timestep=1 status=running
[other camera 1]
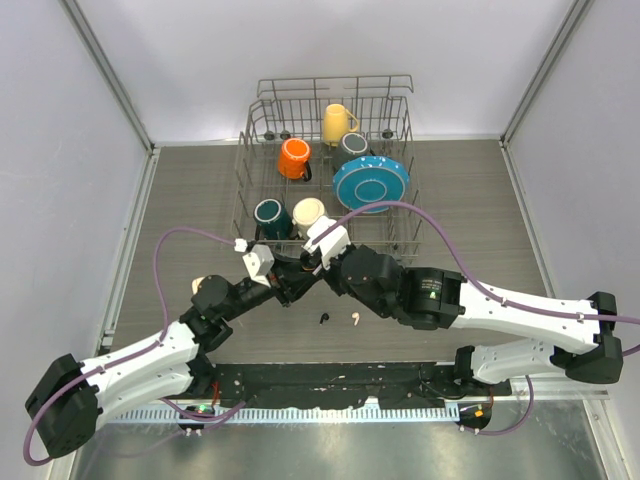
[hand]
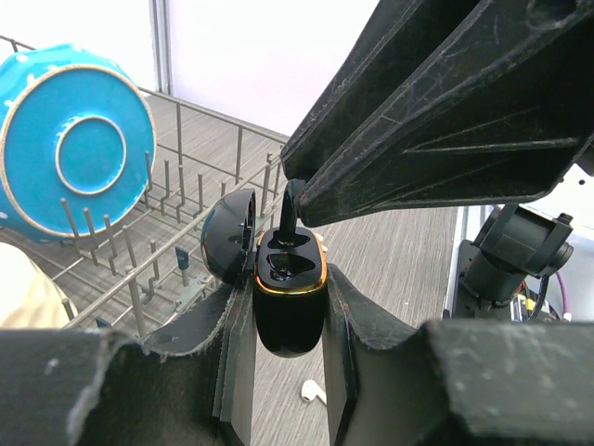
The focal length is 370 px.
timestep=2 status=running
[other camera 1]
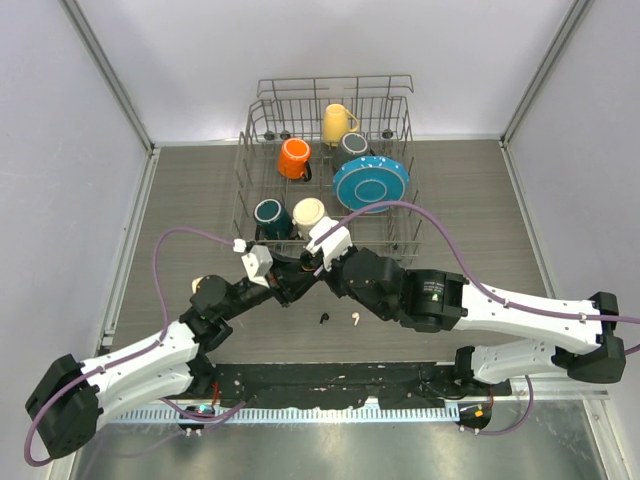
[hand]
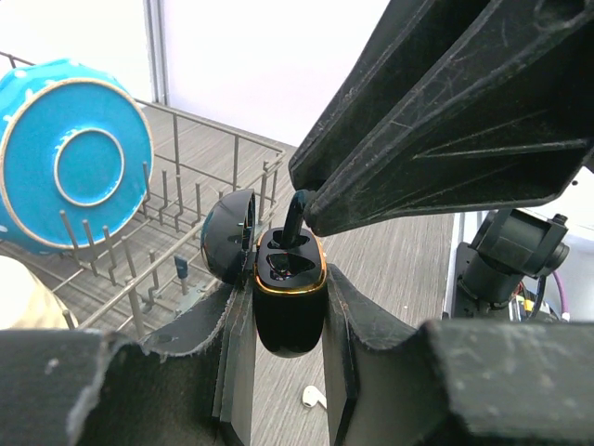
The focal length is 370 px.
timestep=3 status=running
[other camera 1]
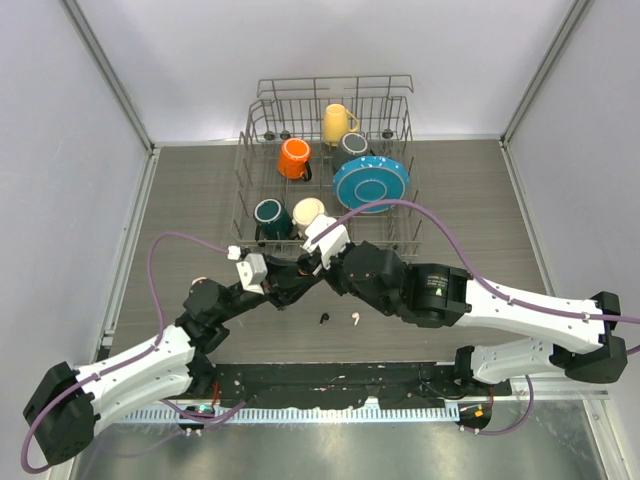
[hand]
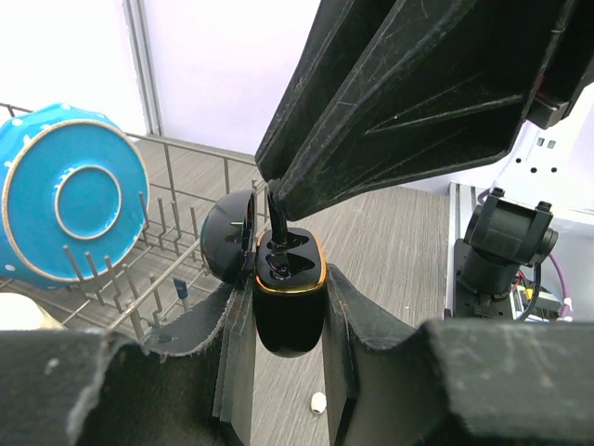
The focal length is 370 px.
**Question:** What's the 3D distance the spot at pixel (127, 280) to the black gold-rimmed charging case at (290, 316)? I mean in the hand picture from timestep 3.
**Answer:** ~435 millimeters

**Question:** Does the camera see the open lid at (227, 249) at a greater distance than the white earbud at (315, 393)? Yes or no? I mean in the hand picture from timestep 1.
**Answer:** no

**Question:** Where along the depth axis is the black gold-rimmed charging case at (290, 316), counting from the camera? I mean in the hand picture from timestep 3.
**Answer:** ~108 millimeters

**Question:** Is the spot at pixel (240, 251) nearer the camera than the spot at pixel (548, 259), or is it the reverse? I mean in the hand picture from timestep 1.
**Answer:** the spot at pixel (240, 251)

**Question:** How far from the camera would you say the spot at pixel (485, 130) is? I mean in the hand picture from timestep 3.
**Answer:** ~123 millimeters

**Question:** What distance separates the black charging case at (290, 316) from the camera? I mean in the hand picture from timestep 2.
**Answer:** ~108 millimeters

